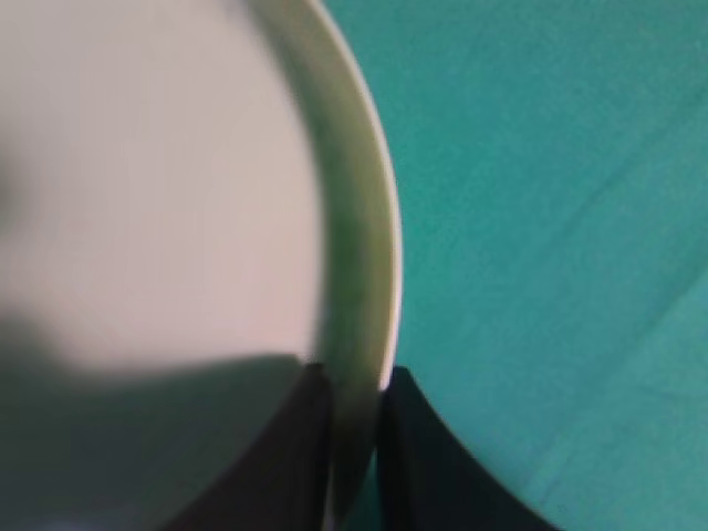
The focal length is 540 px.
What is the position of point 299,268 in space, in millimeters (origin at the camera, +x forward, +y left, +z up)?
(125, 13, -5)

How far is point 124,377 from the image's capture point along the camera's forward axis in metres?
0.121

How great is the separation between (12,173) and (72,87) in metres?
0.023

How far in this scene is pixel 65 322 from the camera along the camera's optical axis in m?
0.120

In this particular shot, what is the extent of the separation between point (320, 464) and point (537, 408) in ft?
0.236

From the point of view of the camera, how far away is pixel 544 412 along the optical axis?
0.456 ft

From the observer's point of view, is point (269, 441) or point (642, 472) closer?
point (269, 441)

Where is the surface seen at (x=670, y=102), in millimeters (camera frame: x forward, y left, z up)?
(140, -80, 37)

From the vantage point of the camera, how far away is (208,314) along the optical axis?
0.123 meters

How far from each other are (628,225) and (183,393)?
11.6cm

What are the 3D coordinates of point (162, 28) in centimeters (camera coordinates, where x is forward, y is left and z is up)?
(12.3, 4.4, 4.9)

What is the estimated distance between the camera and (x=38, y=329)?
0.120 metres

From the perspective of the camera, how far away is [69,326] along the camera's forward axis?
0.395 feet

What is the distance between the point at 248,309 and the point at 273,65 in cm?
5.6

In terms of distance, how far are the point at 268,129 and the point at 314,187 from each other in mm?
17

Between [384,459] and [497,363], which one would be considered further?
[497,363]

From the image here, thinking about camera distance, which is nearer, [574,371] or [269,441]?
[269,441]

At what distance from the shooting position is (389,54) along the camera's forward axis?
142 millimetres

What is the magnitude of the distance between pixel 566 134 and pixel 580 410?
0.071 m

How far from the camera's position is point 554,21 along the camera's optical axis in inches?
5.57

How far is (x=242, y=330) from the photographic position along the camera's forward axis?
0.124 m
